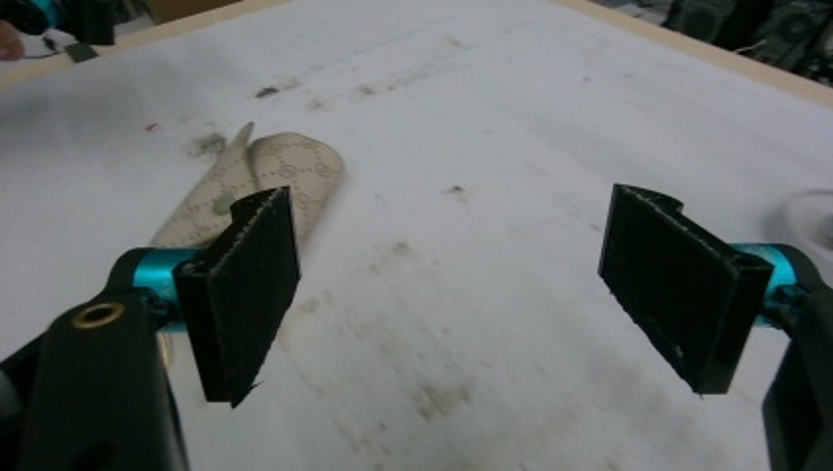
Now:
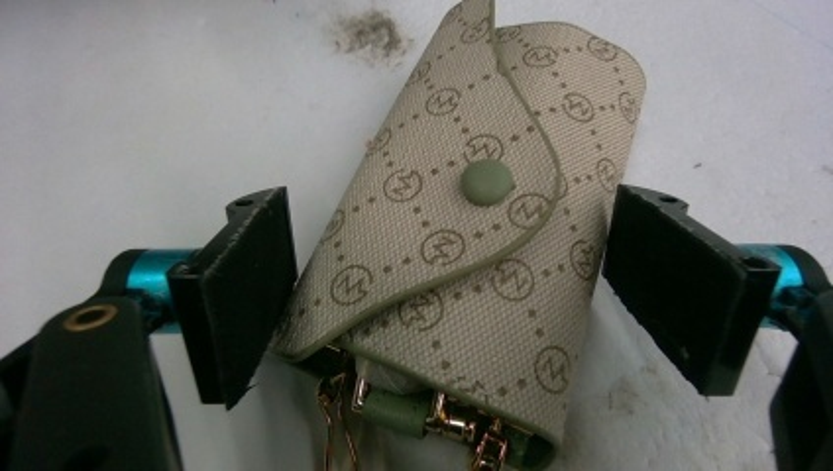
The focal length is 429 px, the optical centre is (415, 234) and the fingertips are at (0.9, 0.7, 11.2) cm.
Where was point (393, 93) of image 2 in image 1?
[203, 175]
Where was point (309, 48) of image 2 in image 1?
[171, 157]
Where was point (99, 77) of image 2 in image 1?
[33, 184]
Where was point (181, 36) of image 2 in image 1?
[91, 156]
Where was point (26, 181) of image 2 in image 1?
out of view
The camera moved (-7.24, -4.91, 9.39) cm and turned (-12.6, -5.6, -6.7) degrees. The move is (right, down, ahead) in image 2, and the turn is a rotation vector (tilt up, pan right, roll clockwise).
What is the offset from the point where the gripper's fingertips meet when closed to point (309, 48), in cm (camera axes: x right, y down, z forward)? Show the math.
Same point in image 1: (171, 157)
Lens distortion: small
With the camera's turn undone = (171, 157) rotated by (12.6, 5.6, 6.7) degrees = (225, 34)
Disparity in x = 225 - 309 = -84 px
Pixels from centre = 225 - 415 = -190 px
Depth = (focal length × move right - pixels from centre × move ahead) / disparity = (429 × (-7.24) - (-190) × 9.39) / (-84) = (-3105.96 - (-1784.1)) / (-84) = -1321.86 / (-84) = 15.7 cm
Right of the camera = (x - centre x) × depth / focal length = (309 - 415) × 15.7 / 429 = -3.9 cm
Down from the camera = (y - centre y) × depth / focal length = (48 - 234) × 15.7 / 429 = -6.8 cm
From the fingertips = (right, down, depth) - fingertips = (-3.9, -6.8, 15.7) - (0.9, 0.7, 11.2) = (-4.8, -7.5, 4.5) cm
Between the fingers? no
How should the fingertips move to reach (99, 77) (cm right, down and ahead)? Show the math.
Same point in image 1: (33, 184)
Lens distortion: small
With the camera's turn undone = (33, 184) rotated by (12.6, 5.6, 6.7) degrees = (96, 50)
Disparity in y = 50 - 77 = -27 px
Pixels from centre = 50 - 234 = -184 px
Depth = (focal length × move down - pixels from centre × move ahead) / disparity = (429 × (-4.91) - (-184) × 9.39) / (-27) = (-2106.39 - (-1727.76)) / (-27) = -378.63 / (-27) = 14.0 cm
Right of the camera ≈ -10.4 cm
Down from the camera ≈ -5.3 cm
From the fingertips = (right, down, depth) - fingertips = (-10.4, -5.3, 14.0) - (0.9, 0.7, 11.2) = (-11.3, -6.0, 2.8) cm
Between the fingers? no
